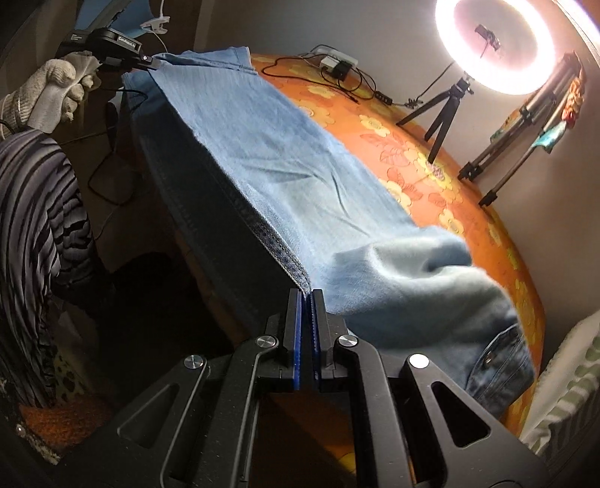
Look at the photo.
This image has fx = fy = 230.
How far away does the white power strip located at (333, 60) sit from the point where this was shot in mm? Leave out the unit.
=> 524
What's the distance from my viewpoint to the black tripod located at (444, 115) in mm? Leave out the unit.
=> 362
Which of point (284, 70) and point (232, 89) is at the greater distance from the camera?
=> point (284, 70)
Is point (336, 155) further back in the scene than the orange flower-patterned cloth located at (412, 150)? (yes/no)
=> No.
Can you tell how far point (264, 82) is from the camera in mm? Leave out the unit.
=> 342
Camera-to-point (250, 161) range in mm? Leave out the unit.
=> 235
